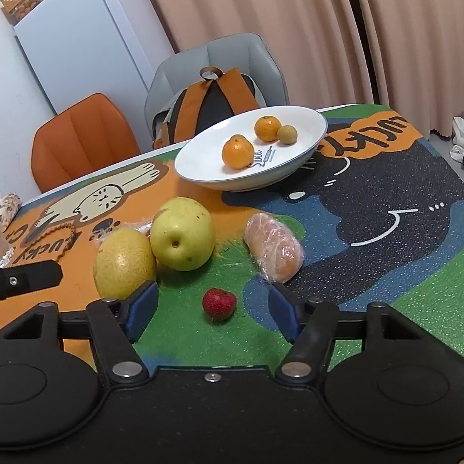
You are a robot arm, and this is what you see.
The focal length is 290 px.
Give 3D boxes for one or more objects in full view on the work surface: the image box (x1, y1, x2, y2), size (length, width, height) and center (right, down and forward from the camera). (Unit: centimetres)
- red berry: [202, 288, 237, 321], [2.3, 1.7, 2.3], [-0.8, 5.6, 20.9] cm
- plastic-wrapped sausage: [244, 213, 305, 283], [6.5, 3.5, 2.4], [3.3, 1.4, 23.7] cm

